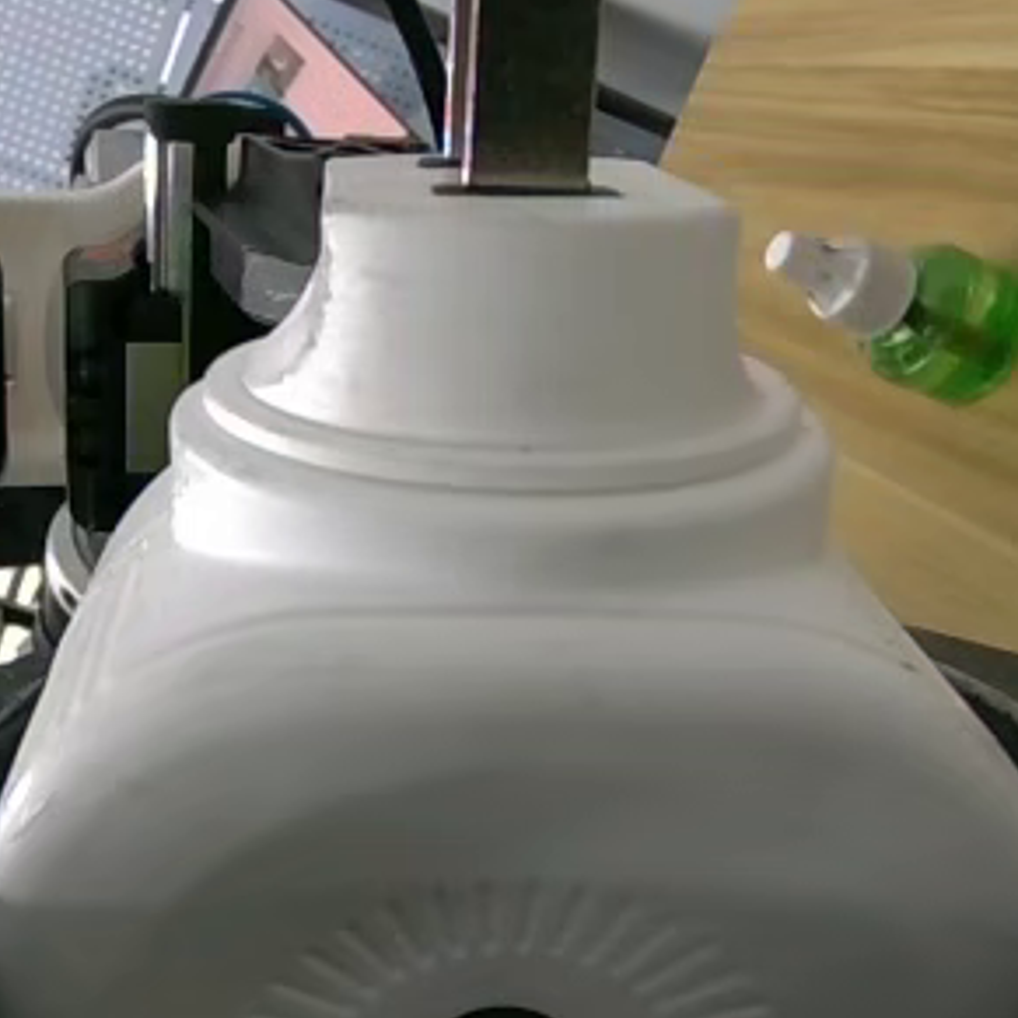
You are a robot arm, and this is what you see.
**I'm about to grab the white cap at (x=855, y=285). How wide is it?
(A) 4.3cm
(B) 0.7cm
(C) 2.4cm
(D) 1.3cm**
C

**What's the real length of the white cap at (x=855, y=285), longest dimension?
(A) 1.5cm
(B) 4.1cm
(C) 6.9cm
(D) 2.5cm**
B

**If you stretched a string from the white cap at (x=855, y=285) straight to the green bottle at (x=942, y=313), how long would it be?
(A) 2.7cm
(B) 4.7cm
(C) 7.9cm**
A

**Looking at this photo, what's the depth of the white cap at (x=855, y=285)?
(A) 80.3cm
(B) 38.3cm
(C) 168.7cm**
B

